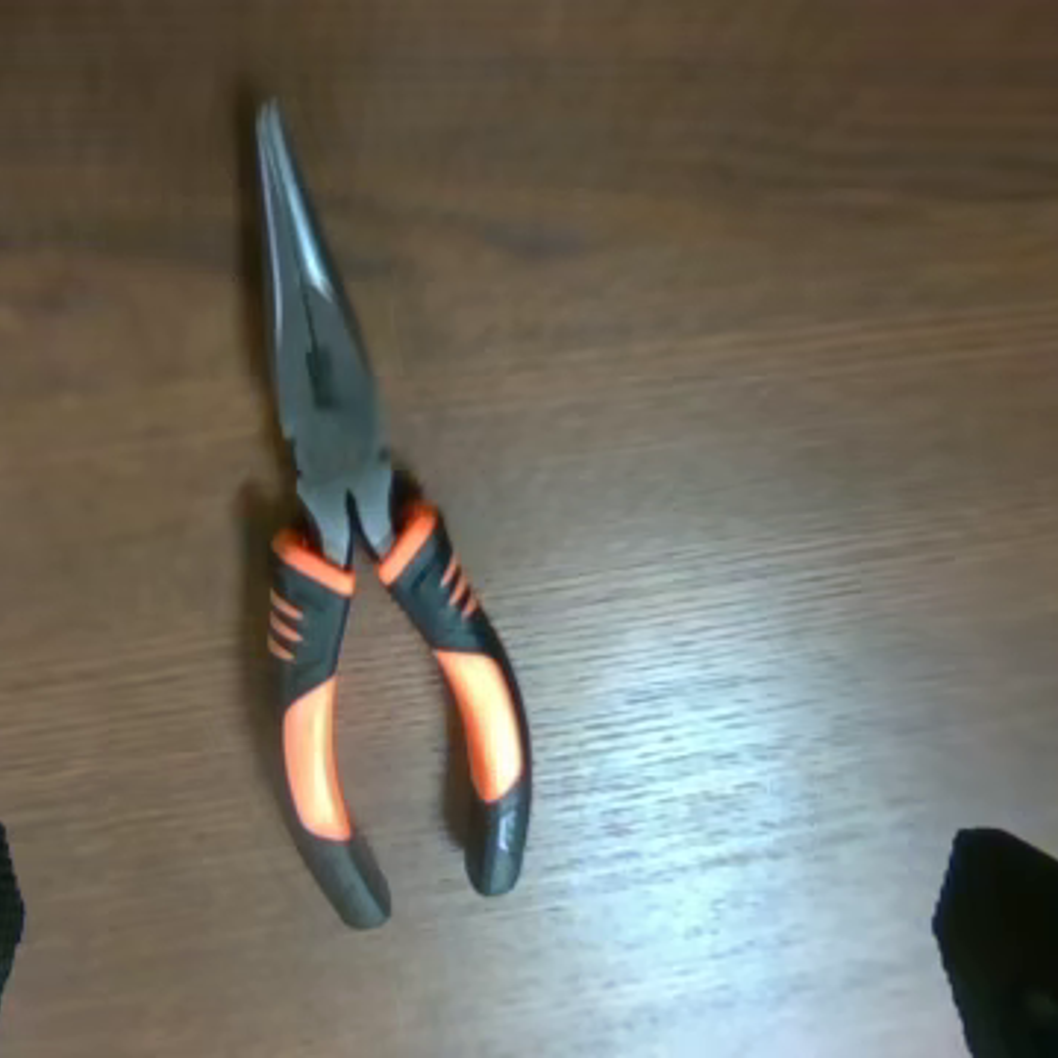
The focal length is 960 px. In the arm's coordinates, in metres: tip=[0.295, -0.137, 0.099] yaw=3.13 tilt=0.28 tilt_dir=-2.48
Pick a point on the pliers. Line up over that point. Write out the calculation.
Pliers: at (357, 495)
Where the gripper would land: (372, 585)
Error right in the picture ~ -0.002 m
Error up in the picture ~ 0.018 m
Picture right, in the arm's axes = (cos(yaw), sin(yaw)) = (cos(3.13), sin(3.13)) = (-1.000, 0.012)
Picture up, in the arm's axes = (-sin(yaw), cos(yaw)) = (-0.012, -1.000)
Move = error right * picture right + error up * picture up = -0.002 * (-1.000, 0.012) + 0.018 * (-0.012, -1.000) = (0.002, -0.018) m
New position = tip + move = (0.295, -0.137) + (0.002, -0.018) = (0.297, -0.155) m
Length of the move = sqrt(0.002**2 + (-0.018)**2) = 0.018 m
Lined up to begin with (within 0.02 m)? 0.018 < 0.02, so yes
